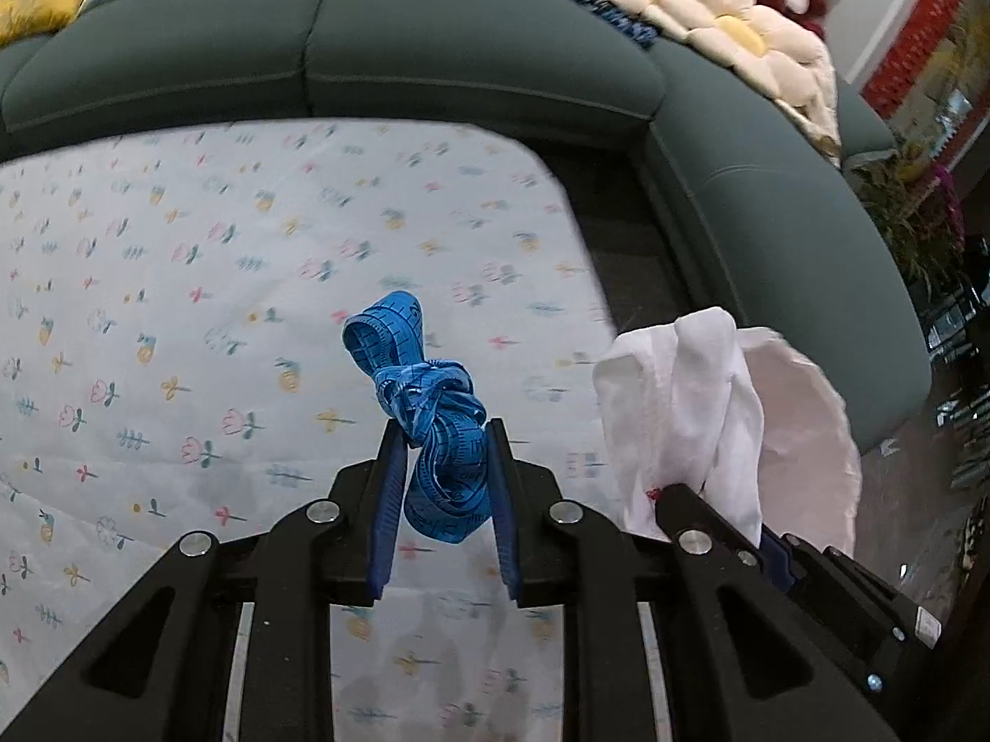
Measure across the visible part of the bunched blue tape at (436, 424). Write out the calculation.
Actual size ≈ 7.7 cm
Opposite edges: (386, 295), (469, 535)
Size in the image = sqrt((469 - 386)^2 + (535 - 295)^2) = 254 px
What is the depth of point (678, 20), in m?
0.826
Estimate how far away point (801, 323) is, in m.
0.446
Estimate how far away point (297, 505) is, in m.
0.193
